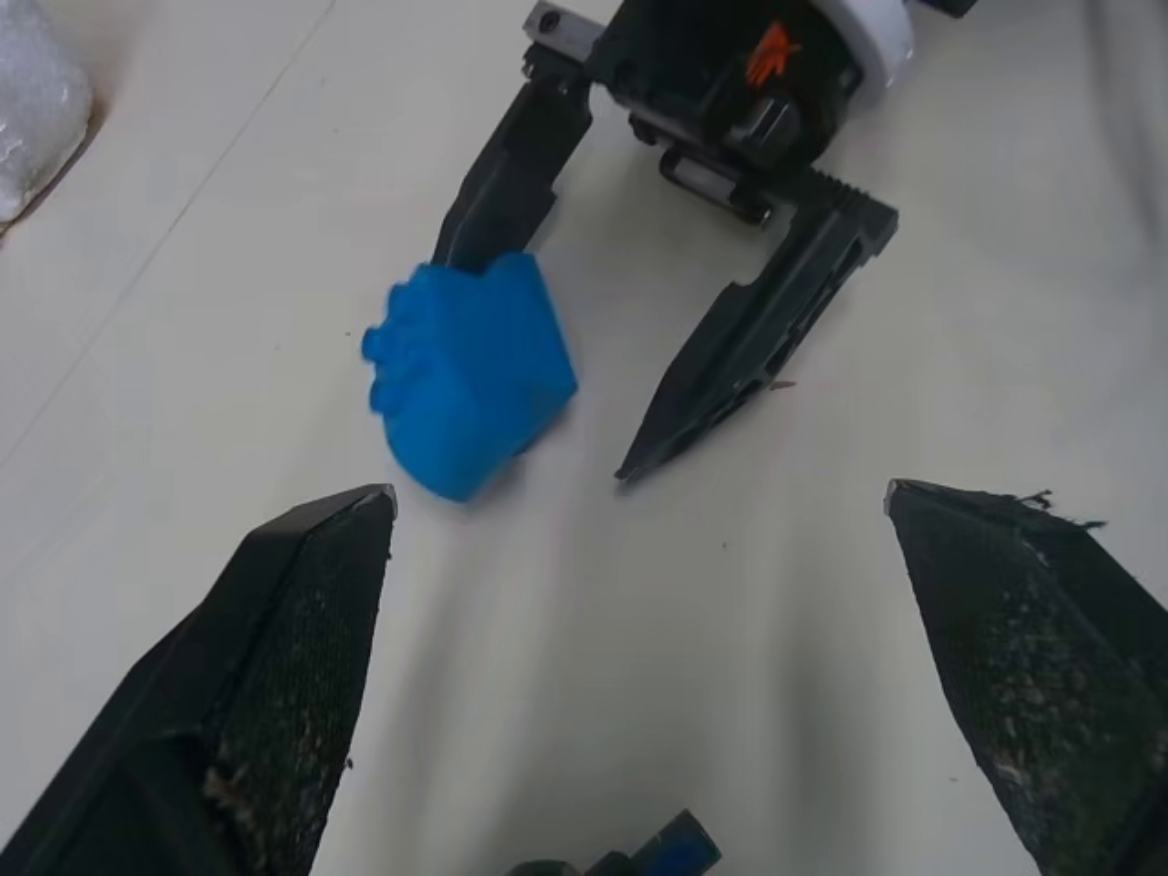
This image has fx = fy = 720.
- Could you tell me the width of the blue block? Give it in m. Roughly is fine.
= 0.05
